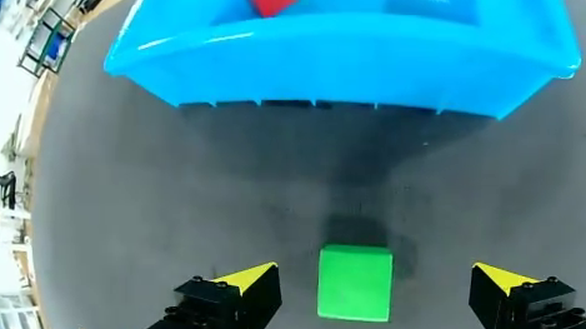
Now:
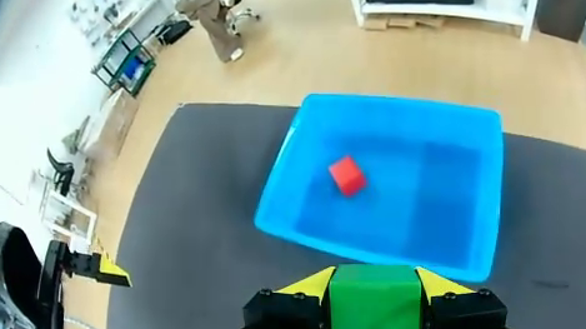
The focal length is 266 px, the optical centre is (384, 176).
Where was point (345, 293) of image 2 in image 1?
moved
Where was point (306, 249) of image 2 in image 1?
[200, 117]
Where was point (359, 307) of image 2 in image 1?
moved
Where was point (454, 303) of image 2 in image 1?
on the gripper
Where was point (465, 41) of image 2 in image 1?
out of view
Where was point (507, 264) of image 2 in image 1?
[547, 100]
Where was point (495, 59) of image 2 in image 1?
out of view
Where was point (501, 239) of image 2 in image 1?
hidden
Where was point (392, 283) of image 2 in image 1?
moved
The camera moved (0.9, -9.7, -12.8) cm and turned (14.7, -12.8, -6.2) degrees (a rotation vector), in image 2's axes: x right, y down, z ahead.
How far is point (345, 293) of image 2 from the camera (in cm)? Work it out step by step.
In image 1: it moved, so can't triangulate
Depth by eye ≈ 9.2 cm
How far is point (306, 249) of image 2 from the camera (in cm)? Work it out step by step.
In image 1: (200, 117)
Lens distortion: too large to triangulate
Depth by eye ≈ 29.8 cm
